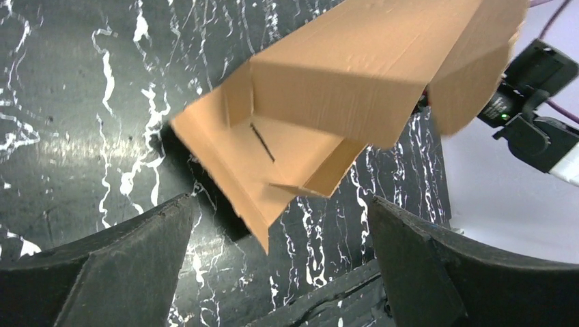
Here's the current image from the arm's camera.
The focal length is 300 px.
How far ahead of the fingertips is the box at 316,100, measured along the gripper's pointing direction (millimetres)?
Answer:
141 mm.
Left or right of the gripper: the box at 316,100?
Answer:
Right.
